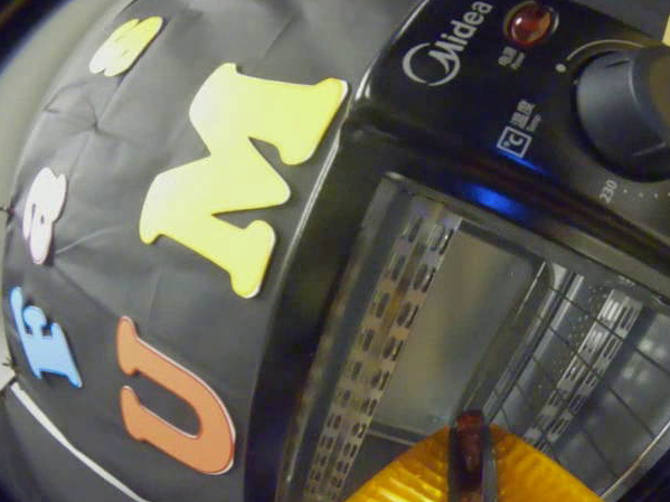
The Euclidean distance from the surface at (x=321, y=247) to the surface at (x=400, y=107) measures 3.9 centimetres.
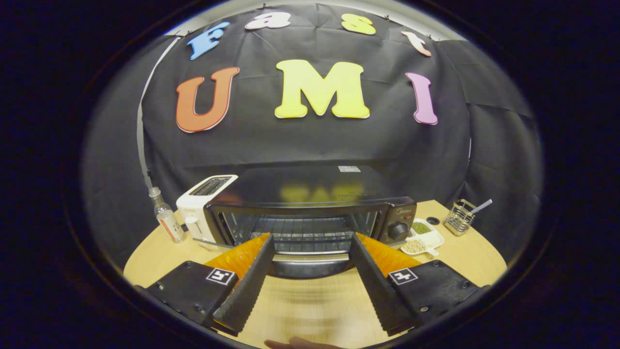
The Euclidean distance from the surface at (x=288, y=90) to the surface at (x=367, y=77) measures 33.0 centimetres.
